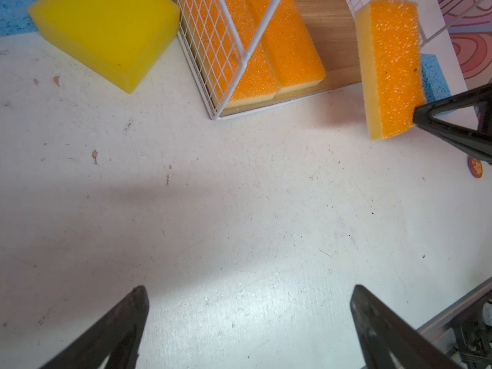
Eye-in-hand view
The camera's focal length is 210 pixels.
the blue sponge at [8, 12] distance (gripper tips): 0.246 meters
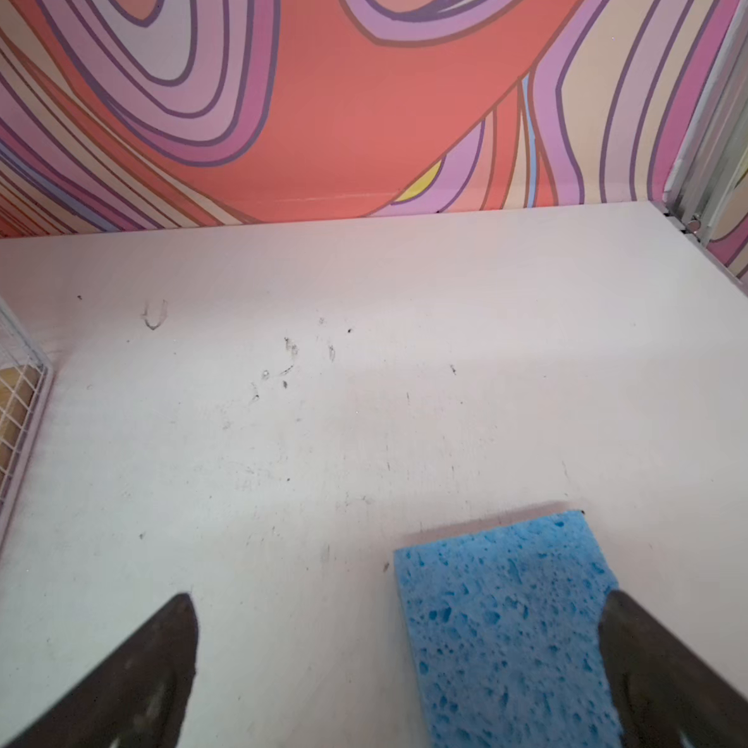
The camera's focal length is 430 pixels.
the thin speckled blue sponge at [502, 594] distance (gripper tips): 0.071 meters
